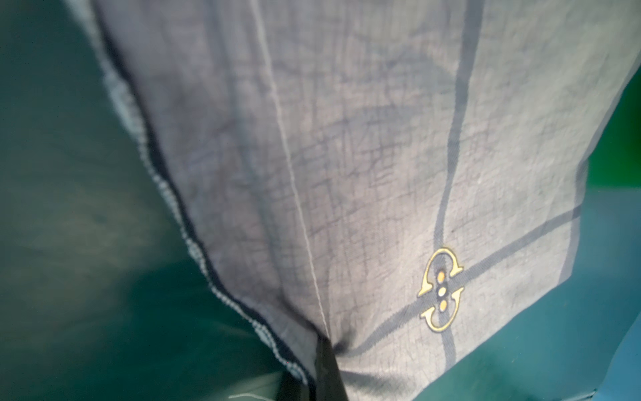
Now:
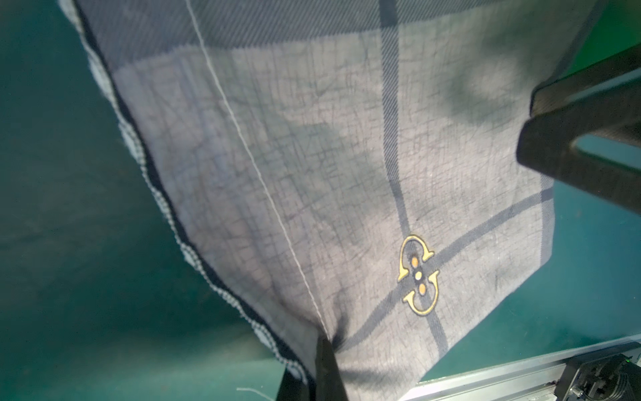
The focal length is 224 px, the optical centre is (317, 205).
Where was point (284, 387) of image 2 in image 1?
on the gripper
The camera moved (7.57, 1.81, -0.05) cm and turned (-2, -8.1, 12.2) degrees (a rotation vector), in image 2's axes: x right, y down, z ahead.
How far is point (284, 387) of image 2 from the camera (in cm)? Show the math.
In image 1: it moves with the camera, so can't triangulate
Estimated depth: about 6.9 cm
